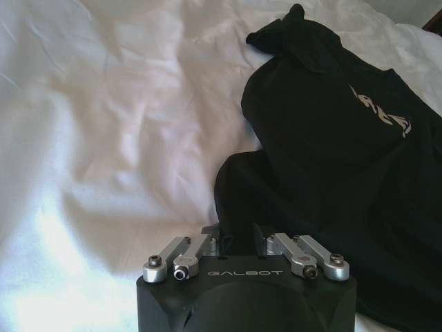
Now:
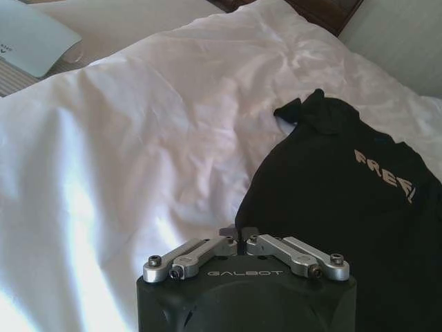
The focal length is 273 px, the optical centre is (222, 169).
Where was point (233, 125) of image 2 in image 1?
[178, 54]
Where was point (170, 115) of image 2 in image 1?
[70, 38]
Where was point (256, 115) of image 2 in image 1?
[211, 40]
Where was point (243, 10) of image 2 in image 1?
out of view
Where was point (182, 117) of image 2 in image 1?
[94, 42]
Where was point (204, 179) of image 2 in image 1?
[131, 137]
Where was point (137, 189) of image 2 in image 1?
[1, 165]
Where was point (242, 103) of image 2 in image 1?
[191, 23]
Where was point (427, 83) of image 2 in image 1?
[396, 13]
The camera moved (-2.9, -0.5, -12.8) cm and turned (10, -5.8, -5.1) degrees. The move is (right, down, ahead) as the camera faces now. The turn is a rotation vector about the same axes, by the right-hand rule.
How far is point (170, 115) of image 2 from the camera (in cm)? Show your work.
Match in image 1: (70, 38)
Lens distortion: small
Corrected for the turn = (70, 38) rotated by (-10, 5.8, 5.1) degrees = (122, 87)
Parallax in x = 122 − 170 = -48 px
Pixels from centre = 122 − 222 = -100 px
Depth = (focal length × move right − pixels from centre × move ahead) ÷ parallax = (273 × (-2.9) − (-100) × (-12.8)) ÷ (-48) = (-791.7 − 1280) ÷ (-48) = -2071.7 ÷ (-48) = 43.2 cm
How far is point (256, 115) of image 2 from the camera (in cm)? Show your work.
Match in image 1: (211, 40)
Lens distortion: small
Corrected for the turn = (211, 40) rotated by (-10, 5.8, 5.1) degrees = (247, 95)
Parallax in y = 95 − 115 = -20 px
Pixels from centre = 95 − 169 = -74 px
Depth = (focal length × move down − pixels from centre × move ahead) ÷ parallax = (273 × (-0.5) − (-74) × (-12.8)) ÷ (-20) = (-136.5 − 947.2) ÷ (-20) = -1083.7 ÷ (-20) = 54.2 cm
